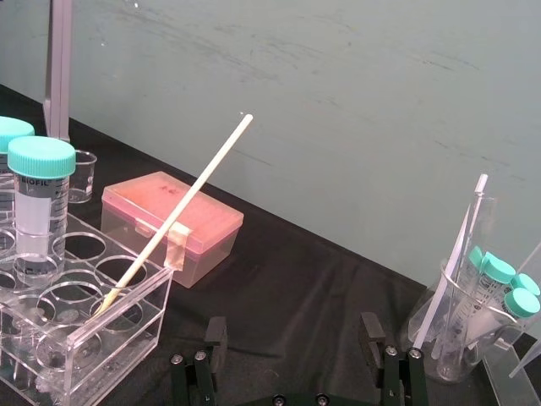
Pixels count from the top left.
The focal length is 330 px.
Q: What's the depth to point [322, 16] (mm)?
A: 642 mm
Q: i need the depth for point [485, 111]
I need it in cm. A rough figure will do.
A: 60 cm
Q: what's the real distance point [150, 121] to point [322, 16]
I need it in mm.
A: 482 mm
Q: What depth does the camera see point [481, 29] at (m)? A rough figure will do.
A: 0.57 m
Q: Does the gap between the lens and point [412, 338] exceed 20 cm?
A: yes
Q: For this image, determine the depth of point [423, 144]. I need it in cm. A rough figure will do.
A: 65 cm
